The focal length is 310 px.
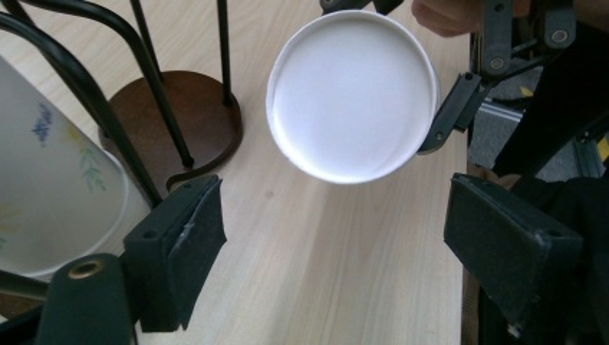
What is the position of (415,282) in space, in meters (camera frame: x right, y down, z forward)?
(0.077, 0.076, 0.212)

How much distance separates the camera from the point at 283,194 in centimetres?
23.4

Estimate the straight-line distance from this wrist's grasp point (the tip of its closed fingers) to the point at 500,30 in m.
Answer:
0.10

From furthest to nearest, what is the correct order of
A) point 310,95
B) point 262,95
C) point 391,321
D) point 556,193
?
point 556,193 → point 262,95 → point 391,321 → point 310,95

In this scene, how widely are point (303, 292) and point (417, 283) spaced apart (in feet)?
0.26

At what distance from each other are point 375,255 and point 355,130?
144 mm

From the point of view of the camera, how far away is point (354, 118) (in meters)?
0.10

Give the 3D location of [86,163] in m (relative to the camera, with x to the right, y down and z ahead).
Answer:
(-0.092, -0.004, 0.131)

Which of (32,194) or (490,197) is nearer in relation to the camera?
(490,197)

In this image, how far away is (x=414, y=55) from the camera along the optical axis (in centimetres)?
9.0

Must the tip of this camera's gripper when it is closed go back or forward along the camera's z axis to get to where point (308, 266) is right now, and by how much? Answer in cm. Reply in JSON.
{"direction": "forward", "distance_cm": 9.6}

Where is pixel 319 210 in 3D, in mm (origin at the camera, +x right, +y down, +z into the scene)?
(12, 29, 231)

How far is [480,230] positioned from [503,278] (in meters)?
0.01

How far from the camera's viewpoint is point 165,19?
1.062 ft

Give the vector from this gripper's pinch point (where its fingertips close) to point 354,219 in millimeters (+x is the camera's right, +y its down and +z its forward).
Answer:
(27, 28, 118)

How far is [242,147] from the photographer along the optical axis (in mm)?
252

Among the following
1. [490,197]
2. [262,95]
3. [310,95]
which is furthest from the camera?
[262,95]

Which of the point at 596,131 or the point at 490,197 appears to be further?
the point at 596,131

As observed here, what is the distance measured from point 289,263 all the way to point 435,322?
10.2cm

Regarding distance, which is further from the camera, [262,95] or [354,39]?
[262,95]

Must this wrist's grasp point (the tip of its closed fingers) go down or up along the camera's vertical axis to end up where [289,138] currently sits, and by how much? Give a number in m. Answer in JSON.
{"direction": "up", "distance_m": 0.018}

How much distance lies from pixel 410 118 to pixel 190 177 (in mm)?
180

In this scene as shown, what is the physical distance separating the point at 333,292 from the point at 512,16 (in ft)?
0.57

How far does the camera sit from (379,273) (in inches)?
8.34

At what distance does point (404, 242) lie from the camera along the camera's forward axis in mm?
226

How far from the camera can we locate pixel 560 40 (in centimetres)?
12.1

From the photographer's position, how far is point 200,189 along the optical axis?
3.40 inches
